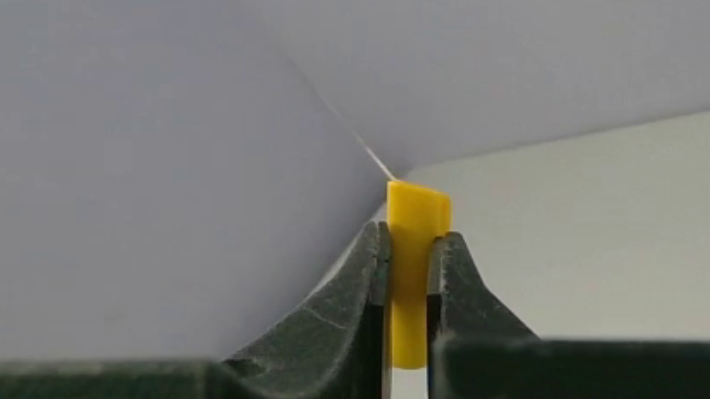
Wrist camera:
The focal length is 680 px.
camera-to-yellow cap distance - 15 centimeters
